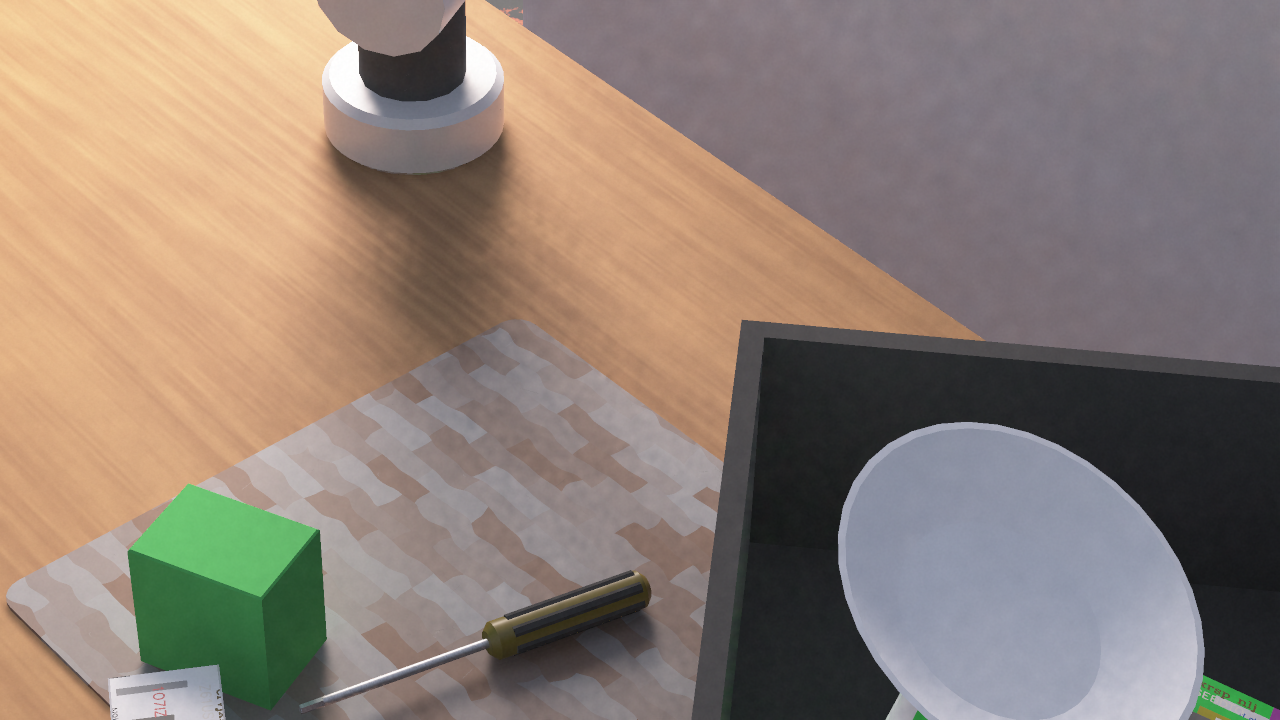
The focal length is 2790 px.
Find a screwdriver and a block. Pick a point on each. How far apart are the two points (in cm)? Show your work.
Screwdriver: at (528, 628), depth ~ 116.8 cm
Block: at (229, 593), depth ~ 111.4 cm
Difference in the image plane ~ 11.9 cm
Depth difference = 116.8 - 111.4 = 5.4 cm
Total distance = sqrt(difference in the image plane**2 + depth difference**2) = sqrt(11.9**2 + 5.4**2) = 13.1 cm
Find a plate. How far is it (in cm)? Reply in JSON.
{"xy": [1015, 583], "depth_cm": 106.6}
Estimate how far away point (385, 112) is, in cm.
142.5
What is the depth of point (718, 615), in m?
1.030
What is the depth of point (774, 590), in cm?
120.8
